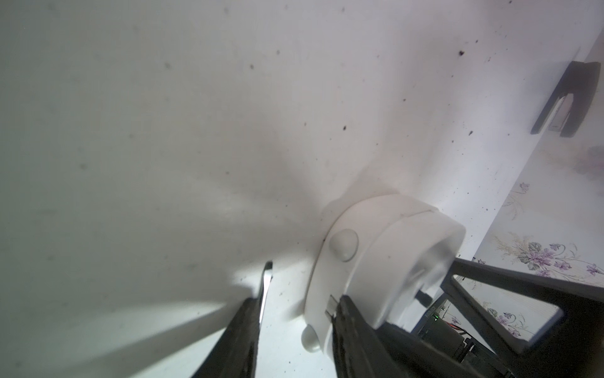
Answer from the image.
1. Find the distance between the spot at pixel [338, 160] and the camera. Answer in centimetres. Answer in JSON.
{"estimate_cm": 8.9}
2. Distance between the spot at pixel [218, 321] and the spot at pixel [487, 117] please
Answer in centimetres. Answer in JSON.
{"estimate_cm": 24.4}
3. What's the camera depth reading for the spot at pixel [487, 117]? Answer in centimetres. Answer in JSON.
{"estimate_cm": 18.3}
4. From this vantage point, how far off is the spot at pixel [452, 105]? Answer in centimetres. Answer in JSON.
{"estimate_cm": 13.2}
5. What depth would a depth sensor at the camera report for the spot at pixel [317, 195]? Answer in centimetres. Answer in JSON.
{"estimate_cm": 9.1}
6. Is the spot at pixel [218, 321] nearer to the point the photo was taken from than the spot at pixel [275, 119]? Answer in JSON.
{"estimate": false}
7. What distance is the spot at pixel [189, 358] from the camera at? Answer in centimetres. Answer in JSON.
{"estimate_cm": 8.5}
